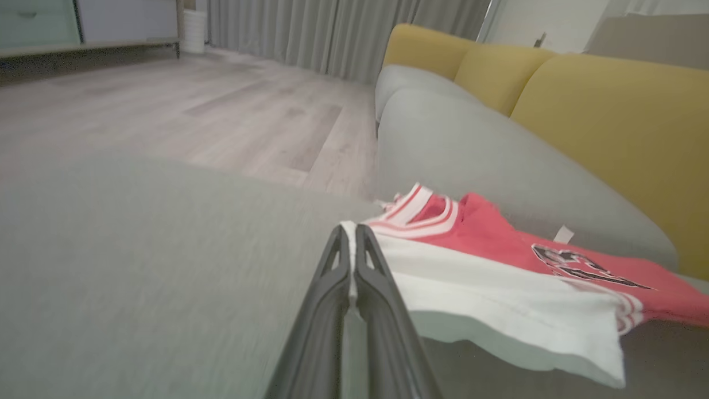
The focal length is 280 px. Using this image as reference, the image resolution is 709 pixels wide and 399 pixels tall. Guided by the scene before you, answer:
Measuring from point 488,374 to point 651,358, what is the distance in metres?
0.15

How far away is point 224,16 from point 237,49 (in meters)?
0.34

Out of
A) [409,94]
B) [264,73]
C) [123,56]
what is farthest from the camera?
[264,73]

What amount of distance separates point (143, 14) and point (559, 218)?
2.57 m

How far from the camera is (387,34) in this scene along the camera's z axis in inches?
121.50

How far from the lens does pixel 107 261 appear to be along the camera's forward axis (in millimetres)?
172

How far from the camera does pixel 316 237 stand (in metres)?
0.23

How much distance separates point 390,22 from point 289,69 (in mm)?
1185

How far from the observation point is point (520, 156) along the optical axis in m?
0.66

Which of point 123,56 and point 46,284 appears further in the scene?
point 123,56

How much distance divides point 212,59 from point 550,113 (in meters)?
2.72

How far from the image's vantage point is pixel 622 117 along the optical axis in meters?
0.79

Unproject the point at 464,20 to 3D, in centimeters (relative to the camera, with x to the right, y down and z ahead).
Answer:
(114.6, -186.9, 297.9)

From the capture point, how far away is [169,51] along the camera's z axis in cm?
251.8

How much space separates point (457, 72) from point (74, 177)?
2651 mm

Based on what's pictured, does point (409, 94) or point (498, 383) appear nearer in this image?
point (498, 383)

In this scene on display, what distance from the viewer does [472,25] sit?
9.828 feet

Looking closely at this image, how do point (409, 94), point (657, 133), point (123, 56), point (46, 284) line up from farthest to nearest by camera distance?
point (123, 56) > point (409, 94) > point (657, 133) > point (46, 284)

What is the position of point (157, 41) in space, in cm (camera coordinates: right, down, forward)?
(-145.2, -117.2, 204.1)

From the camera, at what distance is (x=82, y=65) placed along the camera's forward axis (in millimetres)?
1666

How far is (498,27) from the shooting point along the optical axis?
8.483ft

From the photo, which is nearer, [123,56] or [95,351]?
[95,351]

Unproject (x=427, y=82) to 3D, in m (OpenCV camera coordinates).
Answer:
(0.414, -0.657, 1.614)
